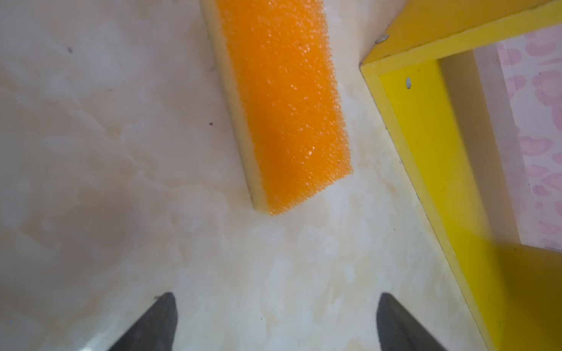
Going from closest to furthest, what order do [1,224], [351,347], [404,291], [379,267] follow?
[1,224] < [351,347] < [379,267] < [404,291]

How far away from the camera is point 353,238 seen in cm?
21.1

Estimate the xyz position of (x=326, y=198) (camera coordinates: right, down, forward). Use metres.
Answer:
(0.033, 0.016, 0.189)

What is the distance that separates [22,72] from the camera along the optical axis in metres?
0.088

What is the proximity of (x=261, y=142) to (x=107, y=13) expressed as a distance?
8.4 centimetres

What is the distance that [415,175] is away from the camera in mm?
255

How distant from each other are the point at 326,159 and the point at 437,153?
0.179 m

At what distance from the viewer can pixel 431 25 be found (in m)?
0.180

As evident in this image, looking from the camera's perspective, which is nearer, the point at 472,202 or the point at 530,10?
the point at 530,10

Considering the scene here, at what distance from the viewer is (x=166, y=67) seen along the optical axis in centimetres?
11.8

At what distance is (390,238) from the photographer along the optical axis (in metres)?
0.245

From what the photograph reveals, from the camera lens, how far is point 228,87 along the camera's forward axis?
5.14 inches

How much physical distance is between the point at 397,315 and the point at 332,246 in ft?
0.373

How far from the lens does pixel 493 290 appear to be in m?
0.403

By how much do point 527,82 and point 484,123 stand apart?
228mm

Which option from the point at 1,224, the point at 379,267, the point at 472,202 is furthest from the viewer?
the point at 472,202

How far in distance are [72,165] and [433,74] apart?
0.985 feet

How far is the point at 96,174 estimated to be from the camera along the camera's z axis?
104 mm

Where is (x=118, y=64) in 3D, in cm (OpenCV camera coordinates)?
(-7.0, -4.5, 10.6)

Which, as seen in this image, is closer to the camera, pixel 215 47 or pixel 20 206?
pixel 20 206

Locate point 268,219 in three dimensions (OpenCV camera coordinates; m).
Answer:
(-0.008, 0.025, 0.158)

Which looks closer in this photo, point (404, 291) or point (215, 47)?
point (215, 47)

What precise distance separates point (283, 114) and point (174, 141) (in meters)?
0.057
